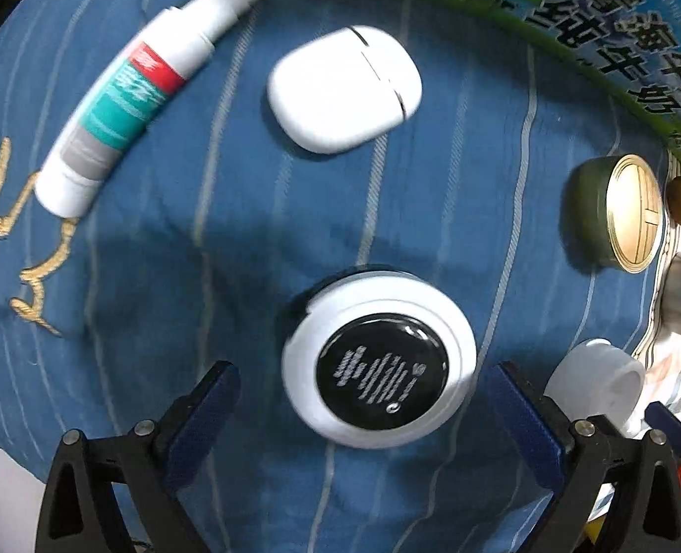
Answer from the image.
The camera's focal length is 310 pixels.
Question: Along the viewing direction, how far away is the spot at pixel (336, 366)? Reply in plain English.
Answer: About 0.122m from the camera.

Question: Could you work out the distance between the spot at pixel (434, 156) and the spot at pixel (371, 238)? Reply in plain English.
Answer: About 0.047m apart.

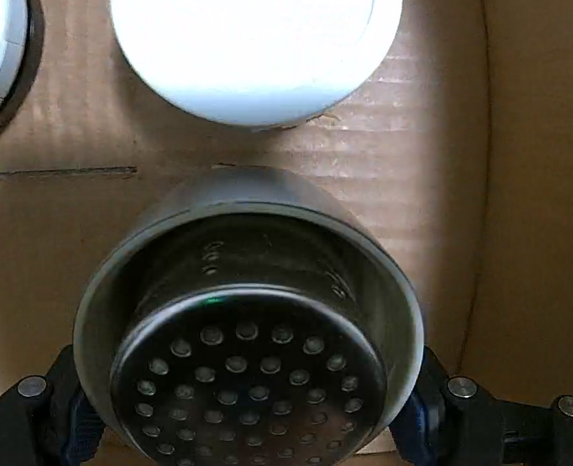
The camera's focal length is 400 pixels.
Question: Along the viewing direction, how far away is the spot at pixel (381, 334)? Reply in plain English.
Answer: About 0.082m from the camera.

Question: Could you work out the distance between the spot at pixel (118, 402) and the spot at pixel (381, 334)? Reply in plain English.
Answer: About 0.054m apart.

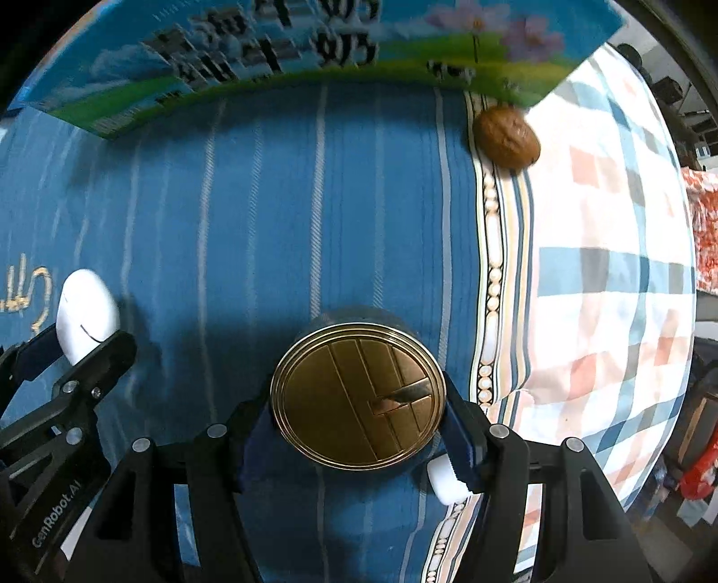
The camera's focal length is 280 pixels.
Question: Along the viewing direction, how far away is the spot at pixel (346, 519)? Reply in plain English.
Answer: About 0.151m from the camera.

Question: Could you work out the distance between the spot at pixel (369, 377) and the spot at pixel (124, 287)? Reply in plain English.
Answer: About 0.158m apart.

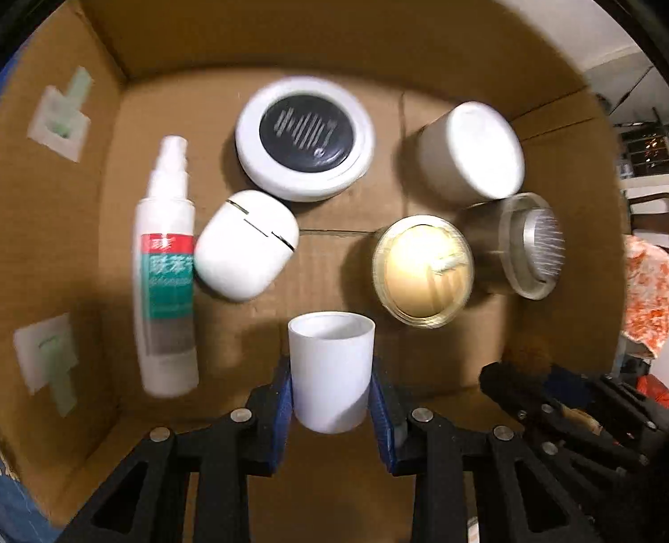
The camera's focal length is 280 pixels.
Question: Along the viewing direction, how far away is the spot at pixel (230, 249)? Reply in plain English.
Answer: About 0.124m from the camera.

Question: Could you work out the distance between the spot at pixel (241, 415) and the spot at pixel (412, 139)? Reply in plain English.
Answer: About 0.187m apart.

